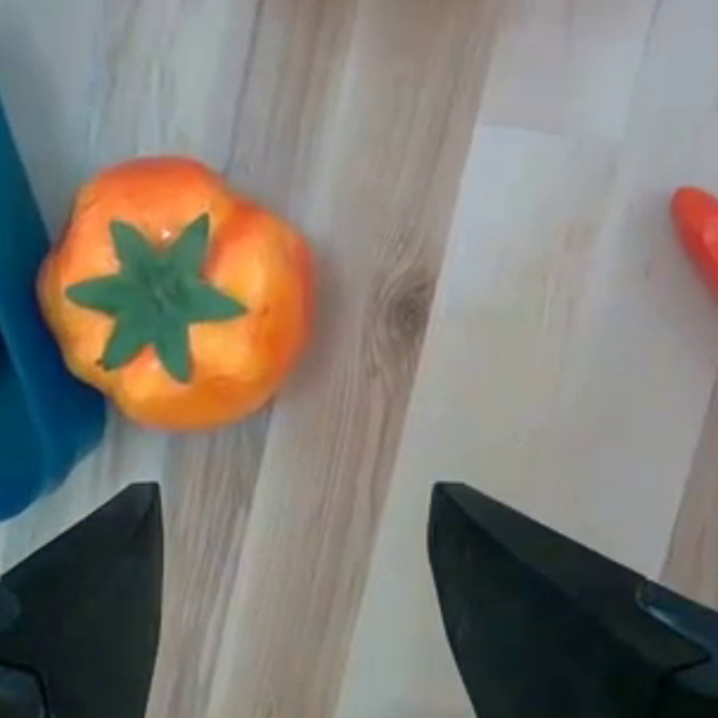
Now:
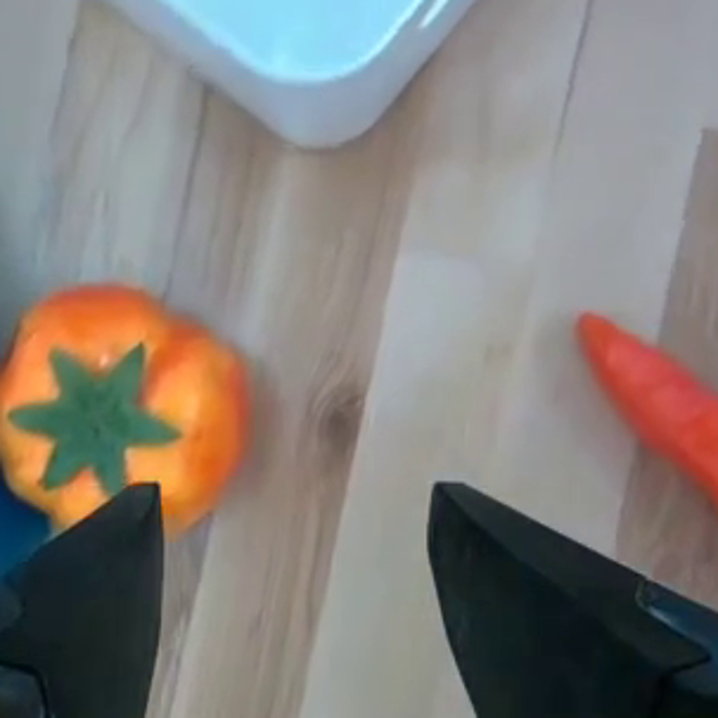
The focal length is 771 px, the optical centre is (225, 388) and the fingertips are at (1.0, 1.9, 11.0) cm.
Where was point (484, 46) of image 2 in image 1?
out of view
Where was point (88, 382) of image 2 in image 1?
[150, 256]
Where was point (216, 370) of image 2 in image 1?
[282, 247]
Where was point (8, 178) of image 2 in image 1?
[58, 52]
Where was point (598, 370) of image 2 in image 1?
[693, 250]
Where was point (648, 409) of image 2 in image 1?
out of view
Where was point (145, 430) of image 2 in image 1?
[209, 304]
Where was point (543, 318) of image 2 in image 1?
[634, 194]
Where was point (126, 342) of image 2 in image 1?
[189, 213]
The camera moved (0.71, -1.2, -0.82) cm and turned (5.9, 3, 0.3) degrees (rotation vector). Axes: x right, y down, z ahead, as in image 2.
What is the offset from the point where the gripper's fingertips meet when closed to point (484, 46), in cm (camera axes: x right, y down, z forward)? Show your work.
Match in image 1: out of view, so can't triangulate
Depth by eye: about 25.6 cm
Right of the camera: about 8.7 cm
Down from the camera: about -11.5 cm
Offset = (right, down, depth) - fingertips = (8.7, -11.5, 25.6) - (1.0, 1.9, 11.0) = (7.7, -13.4, 14.6) cm
Is that point where the fingertips would close? no
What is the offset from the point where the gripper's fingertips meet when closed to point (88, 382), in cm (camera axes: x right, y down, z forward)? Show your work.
Match in image 1: (150, 256)
Lens distortion: small
Corrected for the turn = (150, 256) rotated by (-5.9, -3, -0.3) degrees = (110, 337)
Shift in y = 337 - 382 = -45 px
Pixels from centre = 337 - 388 = -51 px
Depth = (focal length * move down - pixels from centre * move ahead) / shift = (771 * (-1.2) - (-51) * (-0.82)) / (-45) = (-925.2 - 41.82) / (-45) = -967.02 / (-45) = 21.5 cm
Right of the camera = (x - centre x) * depth / focal length = (88 - 225) * 21.5 / 771 = -3.8 cm
Down from the camera = (y - centre y) * depth / focal length = (382 - 388) * 21.5 / 771 = -0.2 cm
Offset = (right, down, depth) - fingertips = (-3.8, -0.2, 21.5) - (1.0, 1.9, 11.0) = (-4.8, -2.1, 10.5) cm
Is that point where the fingertips would close? no
